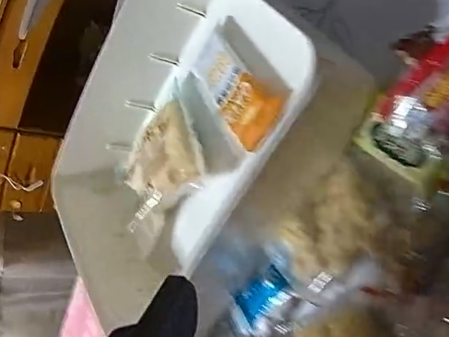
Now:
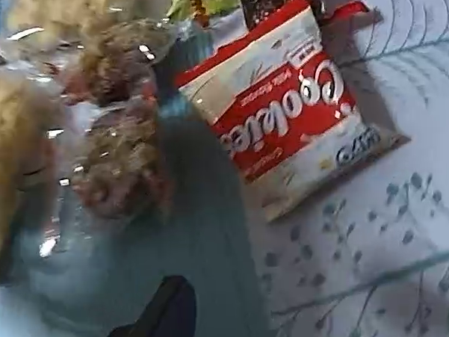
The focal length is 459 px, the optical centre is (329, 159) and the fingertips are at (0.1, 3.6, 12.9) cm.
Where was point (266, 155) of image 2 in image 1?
out of view
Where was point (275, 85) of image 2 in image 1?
out of view
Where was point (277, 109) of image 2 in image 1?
out of view
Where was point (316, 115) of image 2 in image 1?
out of view
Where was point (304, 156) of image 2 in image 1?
out of view
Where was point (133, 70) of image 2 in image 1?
[432, 259]
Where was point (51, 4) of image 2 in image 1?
[324, 246]
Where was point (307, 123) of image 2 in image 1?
out of view
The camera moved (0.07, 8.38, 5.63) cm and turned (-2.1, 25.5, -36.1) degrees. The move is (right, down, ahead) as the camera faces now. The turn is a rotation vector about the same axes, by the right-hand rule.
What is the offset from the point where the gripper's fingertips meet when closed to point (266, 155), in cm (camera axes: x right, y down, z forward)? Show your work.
Same point in image 1: out of view, so can't triangulate
Depth by eye ~ 19.8 cm
Right of the camera = (x - centre x) * depth / focal length = (266 - 329) * 19.8 / 459 = -2.7 cm
Down from the camera = (y - centre y) * depth / focal length = (155 - 159) * 19.8 / 459 = -0.2 cm
Offset = (right, down, depth) - fingertips = (-2.7, -0.2, 19.8) - (0.1, 3.6, 12.9) = (-2.8, -3.8, 6.9) cm
Between the fingers? no
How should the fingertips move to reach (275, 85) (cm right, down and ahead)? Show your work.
Same point in image 1: out of view, so can't triangulate
Depth by eye ~ 19.8 cm
Right of the camera = (x - centre x) * depth / focal length = (275 - 329) * 19.8 / 459 = -2.3 cm
Down from the camera = (y - centre y) * depth / focal length = (85 - 159) * 19.8 / 459 = -3.2 cm
Offset = (right, down, depth) - fingertips = (-2.3, -3.2, 19.8) - (0.1, 3.6, 12.9) = (-2.4, -6.8, 6.9) cm
Between the fingers? no
